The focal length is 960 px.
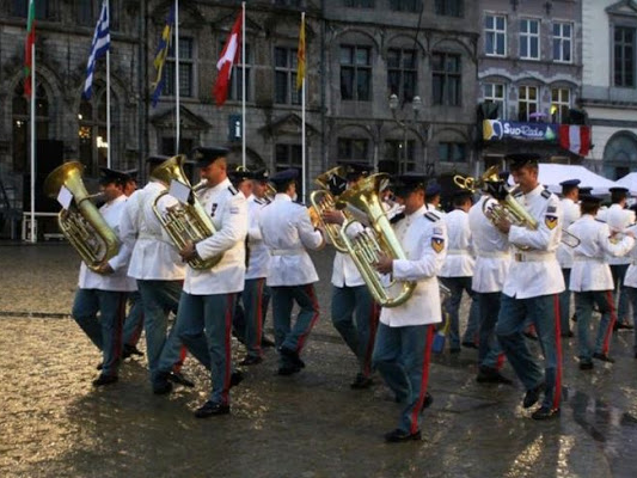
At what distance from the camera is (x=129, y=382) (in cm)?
937

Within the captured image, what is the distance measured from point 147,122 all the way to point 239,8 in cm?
637

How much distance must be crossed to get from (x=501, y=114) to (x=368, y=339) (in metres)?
35.6

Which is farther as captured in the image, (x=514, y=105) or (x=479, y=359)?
(x=514, y=105)

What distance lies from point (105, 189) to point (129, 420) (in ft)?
10.2

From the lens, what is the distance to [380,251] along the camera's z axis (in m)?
7.56

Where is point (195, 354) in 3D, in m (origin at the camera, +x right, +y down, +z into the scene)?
(-1.08, 1.01, 8.38)

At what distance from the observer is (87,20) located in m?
36.1

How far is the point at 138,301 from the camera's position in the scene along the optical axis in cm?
1018

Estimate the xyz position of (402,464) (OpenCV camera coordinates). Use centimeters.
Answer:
(58, 156, 664)

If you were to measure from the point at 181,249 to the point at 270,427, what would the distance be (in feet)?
5.60

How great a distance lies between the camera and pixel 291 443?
711cm

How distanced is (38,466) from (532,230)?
182 inches

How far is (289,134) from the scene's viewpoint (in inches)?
1580

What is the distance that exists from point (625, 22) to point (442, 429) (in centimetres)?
4200

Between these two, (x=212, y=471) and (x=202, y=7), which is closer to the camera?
(x=212, y=471)

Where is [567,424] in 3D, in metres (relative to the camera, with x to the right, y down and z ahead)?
(2.07, 1.55, 7.96)

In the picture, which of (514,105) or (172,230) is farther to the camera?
(514,105)

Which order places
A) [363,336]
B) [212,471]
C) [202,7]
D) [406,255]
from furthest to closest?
1. [202,7]
2. [363,336]
3. [406,255]
4. [212,471]

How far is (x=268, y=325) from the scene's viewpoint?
1375cm

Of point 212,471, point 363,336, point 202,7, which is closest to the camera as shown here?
point 212,471

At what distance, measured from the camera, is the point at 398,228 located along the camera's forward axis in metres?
8.02

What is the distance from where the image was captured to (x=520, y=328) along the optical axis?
8589 mm
